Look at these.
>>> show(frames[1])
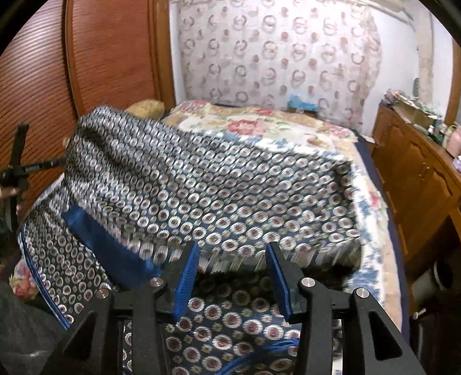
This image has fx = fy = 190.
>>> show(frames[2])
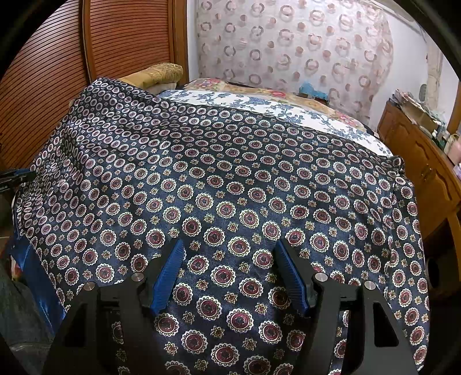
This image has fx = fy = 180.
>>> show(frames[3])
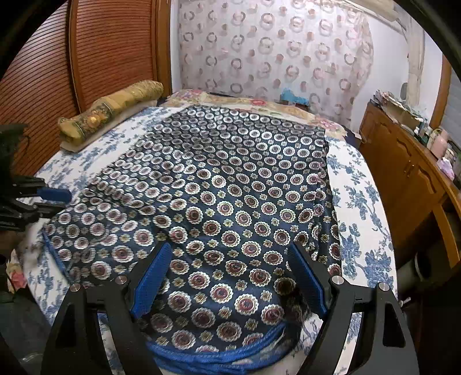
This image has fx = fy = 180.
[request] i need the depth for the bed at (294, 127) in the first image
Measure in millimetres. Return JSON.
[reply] {"answer_mm": 1232}
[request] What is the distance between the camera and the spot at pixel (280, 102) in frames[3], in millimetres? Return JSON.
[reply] {"answer_mm": 1708}
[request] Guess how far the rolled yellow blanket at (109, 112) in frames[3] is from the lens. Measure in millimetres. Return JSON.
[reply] {"answer_mm": 366}
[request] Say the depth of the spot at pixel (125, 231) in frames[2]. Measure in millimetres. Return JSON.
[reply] {"answer_mm": 128}
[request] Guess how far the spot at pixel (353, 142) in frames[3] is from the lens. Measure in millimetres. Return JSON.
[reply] {"answer_mm": 1076}
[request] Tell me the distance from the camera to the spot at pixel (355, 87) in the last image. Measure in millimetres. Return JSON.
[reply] {"answer_mm": 1343}
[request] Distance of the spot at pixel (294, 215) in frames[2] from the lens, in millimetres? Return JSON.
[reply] {"answer_mm": 138}
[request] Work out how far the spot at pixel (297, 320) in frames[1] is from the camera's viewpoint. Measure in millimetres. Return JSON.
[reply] {"answer_mm": 62}
